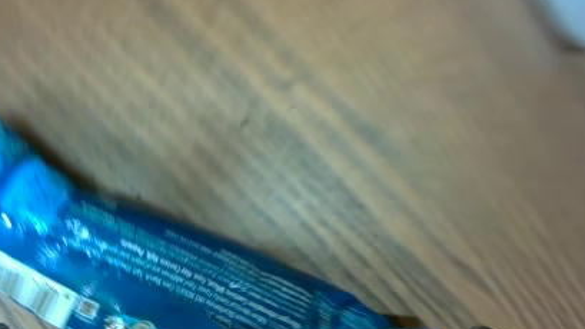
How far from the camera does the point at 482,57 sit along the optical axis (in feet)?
0.683

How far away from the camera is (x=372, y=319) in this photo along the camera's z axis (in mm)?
178

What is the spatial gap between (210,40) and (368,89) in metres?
0.067

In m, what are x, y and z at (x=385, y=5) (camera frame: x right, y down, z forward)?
(0.038, -0.066, 0.201)

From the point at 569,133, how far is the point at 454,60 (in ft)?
0.197

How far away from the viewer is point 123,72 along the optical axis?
177 mm

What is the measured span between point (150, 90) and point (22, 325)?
0.338ft

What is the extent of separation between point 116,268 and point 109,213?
19 millimetres

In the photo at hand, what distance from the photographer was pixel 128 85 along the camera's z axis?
0.581ft

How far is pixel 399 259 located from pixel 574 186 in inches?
3.29

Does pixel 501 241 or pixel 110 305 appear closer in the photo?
pixel 110 305

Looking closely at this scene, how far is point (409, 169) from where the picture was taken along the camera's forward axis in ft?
0.651

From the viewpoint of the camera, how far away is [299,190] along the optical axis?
0.188 m

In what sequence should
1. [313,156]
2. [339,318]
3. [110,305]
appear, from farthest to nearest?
[313,156] > [339,318] > [110,305]

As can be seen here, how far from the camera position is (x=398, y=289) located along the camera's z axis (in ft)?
0.636

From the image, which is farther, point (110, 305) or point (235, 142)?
point (235, 142)

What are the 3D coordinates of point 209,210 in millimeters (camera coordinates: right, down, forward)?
(-33, 18, 181)

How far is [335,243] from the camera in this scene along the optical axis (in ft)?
0.623

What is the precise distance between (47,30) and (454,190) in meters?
0.176

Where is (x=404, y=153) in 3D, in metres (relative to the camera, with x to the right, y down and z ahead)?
(0.045, -0.004, 0.198)

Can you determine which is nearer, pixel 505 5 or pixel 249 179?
pixel 249 179

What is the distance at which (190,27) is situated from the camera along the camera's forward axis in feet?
0.603

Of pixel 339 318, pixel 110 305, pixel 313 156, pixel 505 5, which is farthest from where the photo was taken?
pixel 505 5
